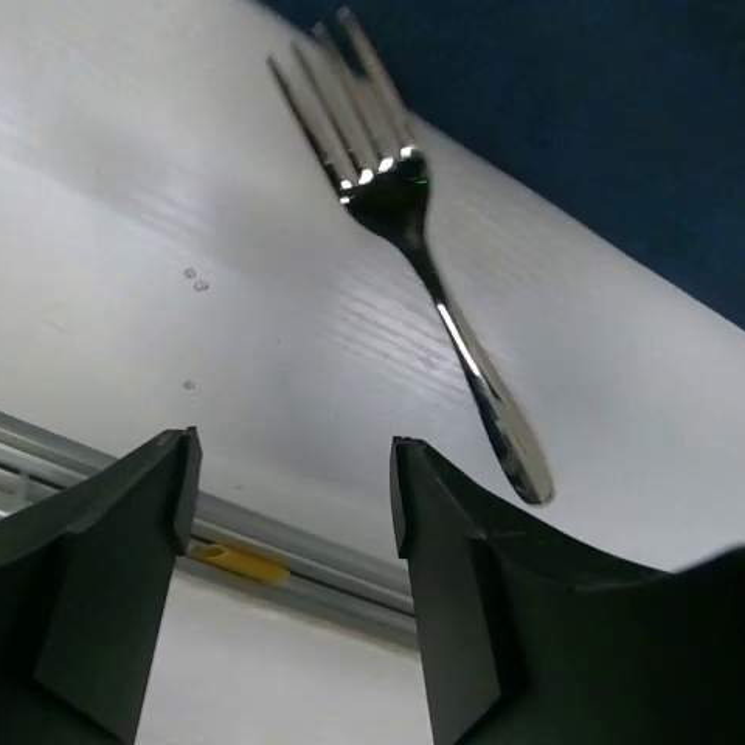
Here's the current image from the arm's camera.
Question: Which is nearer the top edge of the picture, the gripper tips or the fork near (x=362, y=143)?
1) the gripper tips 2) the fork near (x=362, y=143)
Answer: 2)

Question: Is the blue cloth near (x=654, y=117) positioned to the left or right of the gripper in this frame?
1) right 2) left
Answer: 1)

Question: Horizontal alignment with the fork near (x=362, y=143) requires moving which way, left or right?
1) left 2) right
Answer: 2)

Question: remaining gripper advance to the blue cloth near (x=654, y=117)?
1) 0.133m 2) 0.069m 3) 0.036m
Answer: 2)

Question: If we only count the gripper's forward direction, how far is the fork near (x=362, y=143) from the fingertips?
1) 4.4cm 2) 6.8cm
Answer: 2)

